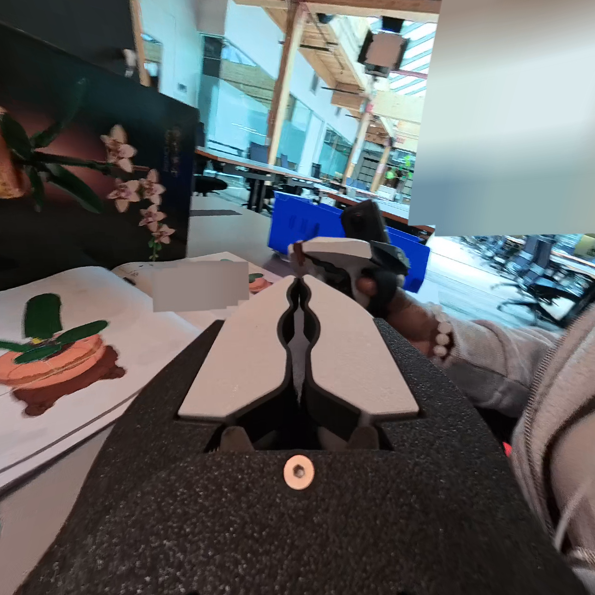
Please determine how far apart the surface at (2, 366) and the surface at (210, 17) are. 6055 millimetres
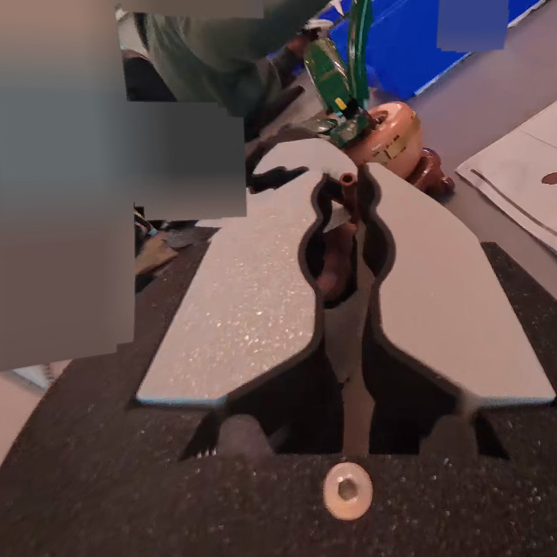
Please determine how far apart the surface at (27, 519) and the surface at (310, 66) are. 339 millimetres
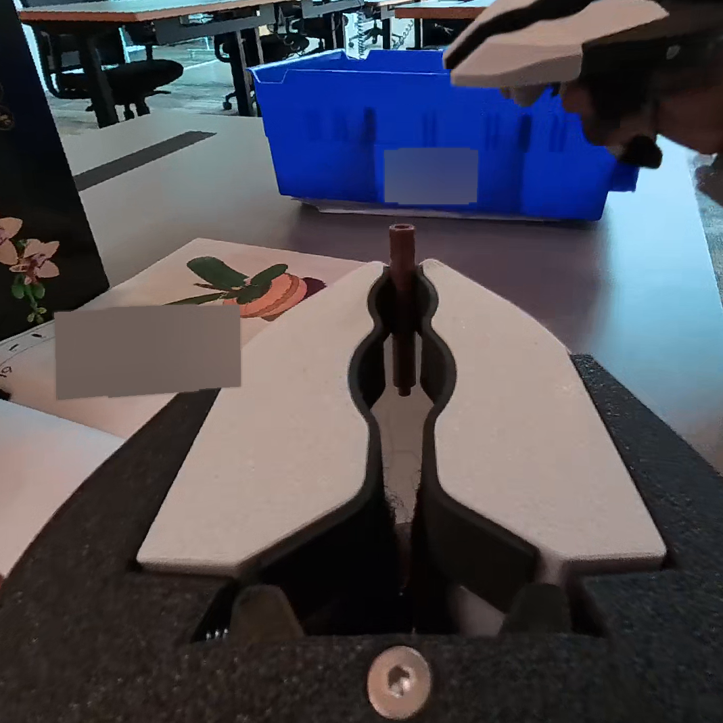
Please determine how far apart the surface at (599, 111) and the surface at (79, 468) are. 282 millimetres
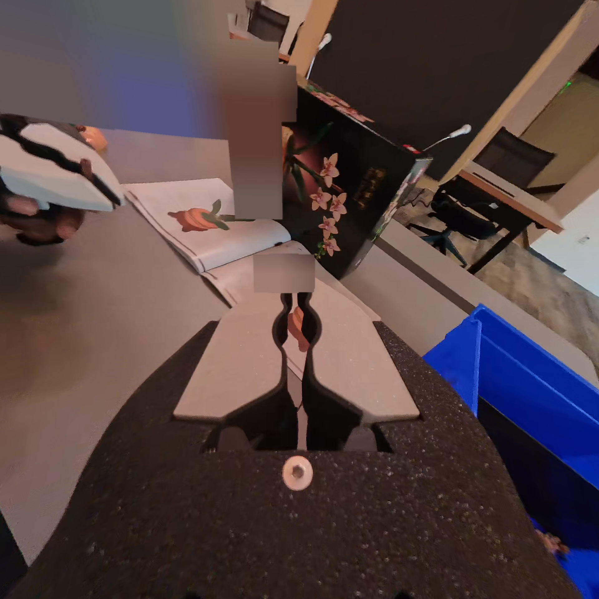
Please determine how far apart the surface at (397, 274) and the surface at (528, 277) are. 3448 millimetres
